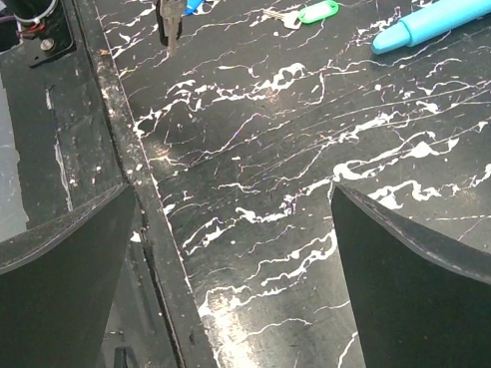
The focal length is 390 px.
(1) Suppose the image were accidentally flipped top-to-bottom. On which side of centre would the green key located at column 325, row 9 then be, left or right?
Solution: right
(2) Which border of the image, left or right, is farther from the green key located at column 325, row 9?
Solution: left
